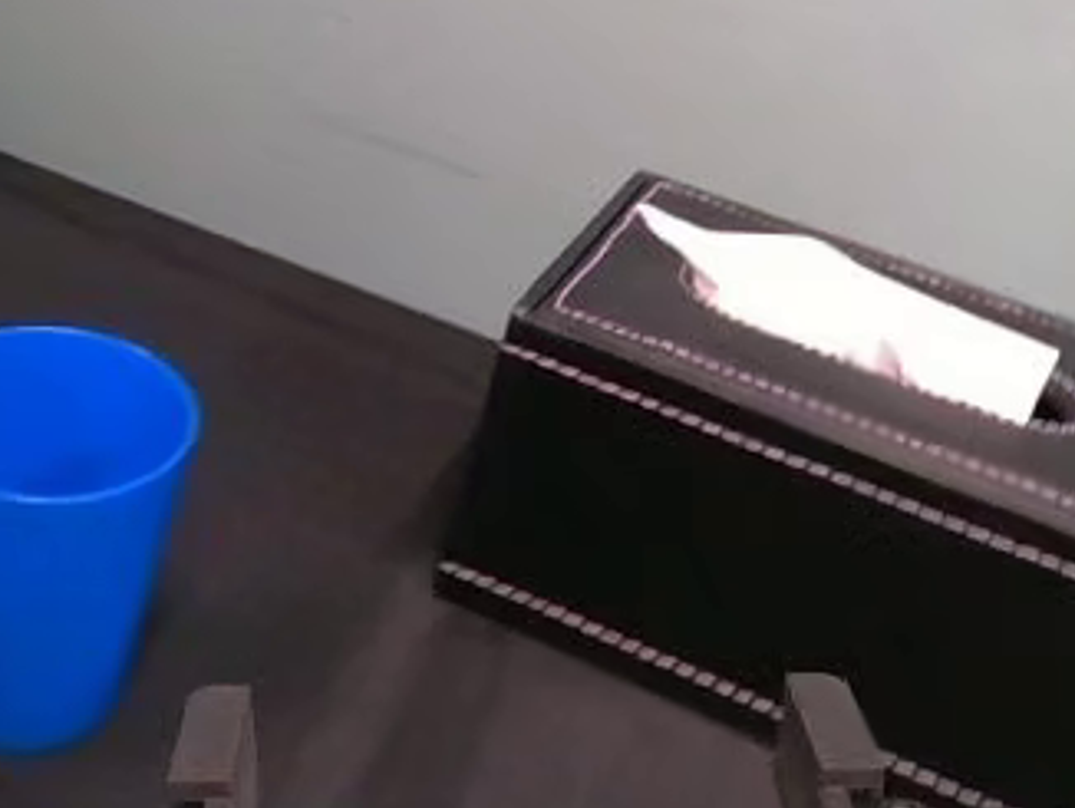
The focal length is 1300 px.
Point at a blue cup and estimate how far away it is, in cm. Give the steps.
Location: (44, 436)
Edge pixels: (26, 328), (95, 727)
Size in pixels = sqrt((95 - 26)^2 + (727 - 328)^2) = 405 px
Actual size ≈ 9.4 cm
Distance from the camera = focal length * actual size / size in pixels = 1300 * 9.4 / 405 = 30.2 cm
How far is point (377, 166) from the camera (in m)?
0.791
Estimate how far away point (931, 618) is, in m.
0.313
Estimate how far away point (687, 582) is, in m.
0.336
